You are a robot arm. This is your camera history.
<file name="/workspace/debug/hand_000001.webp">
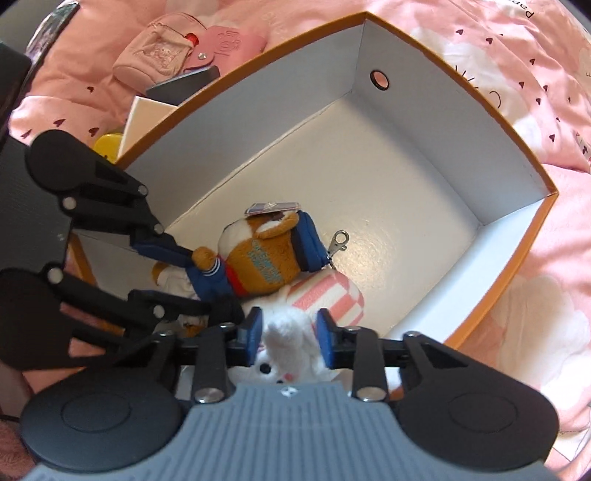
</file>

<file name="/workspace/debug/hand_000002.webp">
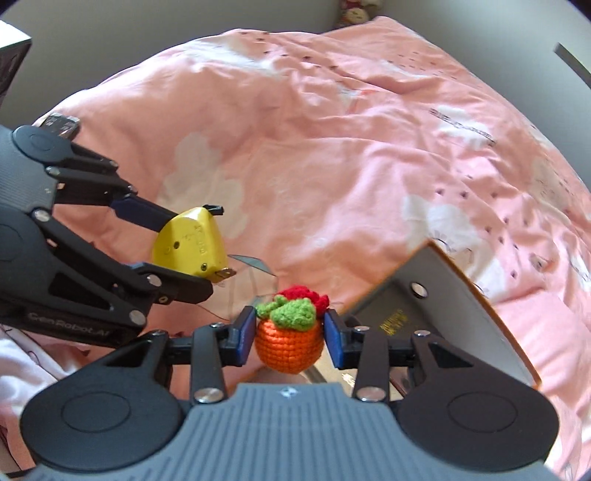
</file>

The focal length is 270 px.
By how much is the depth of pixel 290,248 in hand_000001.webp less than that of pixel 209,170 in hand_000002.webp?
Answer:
13.6 centimetres
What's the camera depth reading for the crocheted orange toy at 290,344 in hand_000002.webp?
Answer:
11.2 centimetres
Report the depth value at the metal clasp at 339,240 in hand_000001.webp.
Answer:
22.6 centimetres
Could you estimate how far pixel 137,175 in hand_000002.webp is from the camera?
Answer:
27.5 centimetres
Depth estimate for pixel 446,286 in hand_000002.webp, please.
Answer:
24.7 centimetres
